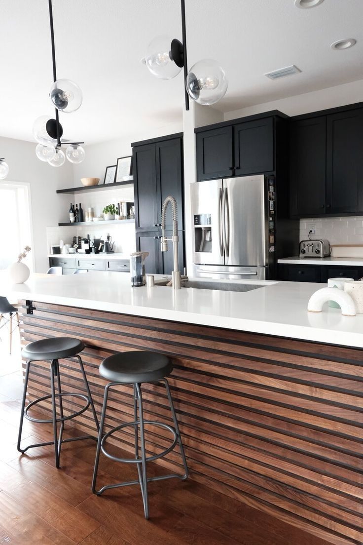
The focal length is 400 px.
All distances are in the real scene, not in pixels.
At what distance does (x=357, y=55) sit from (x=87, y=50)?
236cm

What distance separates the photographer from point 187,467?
2.09 m

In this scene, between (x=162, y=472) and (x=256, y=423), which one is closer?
(x=256, y=423)

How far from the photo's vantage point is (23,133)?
5832 millimetres

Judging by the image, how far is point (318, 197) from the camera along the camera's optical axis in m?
4.27

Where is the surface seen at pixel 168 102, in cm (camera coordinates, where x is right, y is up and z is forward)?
(-15, 201, 468)

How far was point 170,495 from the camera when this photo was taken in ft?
6.44

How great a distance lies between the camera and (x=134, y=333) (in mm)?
2252

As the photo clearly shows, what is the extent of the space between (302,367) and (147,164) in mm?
4236

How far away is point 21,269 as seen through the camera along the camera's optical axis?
2838mm

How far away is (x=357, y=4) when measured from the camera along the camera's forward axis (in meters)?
2.68

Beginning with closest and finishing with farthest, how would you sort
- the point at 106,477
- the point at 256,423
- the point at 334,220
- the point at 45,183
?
the point at 256,423, the point at 106,477, the point at 334,220, the point at 45,183

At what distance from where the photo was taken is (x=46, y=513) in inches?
73.4

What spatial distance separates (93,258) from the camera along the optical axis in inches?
244

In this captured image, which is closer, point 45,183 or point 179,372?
point 179,372

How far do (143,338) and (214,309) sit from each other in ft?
2.04

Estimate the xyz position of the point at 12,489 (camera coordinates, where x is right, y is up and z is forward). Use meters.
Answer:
(-0.88, -1.13, 2.05)

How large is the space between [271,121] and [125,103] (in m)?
1.74

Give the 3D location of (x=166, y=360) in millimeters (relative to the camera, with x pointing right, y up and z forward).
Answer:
(-74, -429, 1937)

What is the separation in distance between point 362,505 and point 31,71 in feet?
13.3

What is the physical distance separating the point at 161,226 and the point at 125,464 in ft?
11.4

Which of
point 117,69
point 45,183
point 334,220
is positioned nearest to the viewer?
point 117,69

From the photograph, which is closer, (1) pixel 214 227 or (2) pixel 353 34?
(2) pixel 353 34
